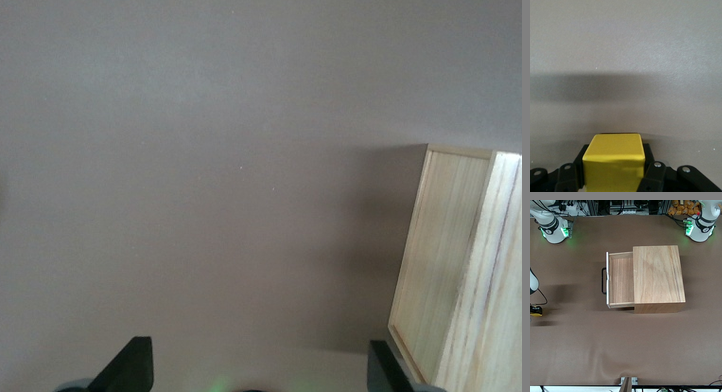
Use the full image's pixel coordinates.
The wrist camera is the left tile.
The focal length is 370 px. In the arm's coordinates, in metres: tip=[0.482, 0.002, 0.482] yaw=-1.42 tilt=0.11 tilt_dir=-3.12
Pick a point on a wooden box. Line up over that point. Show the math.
Wooden box: pixel (508, 286)
Spot straight below the gripper: (281, 203)
Offset right in the picture ≈ 0.282 m
Offset up in the picture ≈ -0.079 m
Picture right, in the arm's axes = (cos(yaw), sin(yaw)) = (cos(-1.42), sin(-1.42)) = (0.150, -0.989)
Picture up, in the arm's axes = (-sin(yaw), cos(yaw)) = (0.989, 0.150)
Move = offset right * picture right + offset up * picture up = 0.282 * (0.150, -0.989) + (-0.079) * (0.989, 0.150) = (-0.036, -0.291) m
New position = tip + move = (0.482, 0.002) + (-0.036, -0.291) = (0.446, -0.289) m
Distance to move = sqrt((-0.036)^2 + (-0.291)^2) = 0.293 m
Lined up before the move (within 0.02 m)? 0.293 >= 0.02, so no
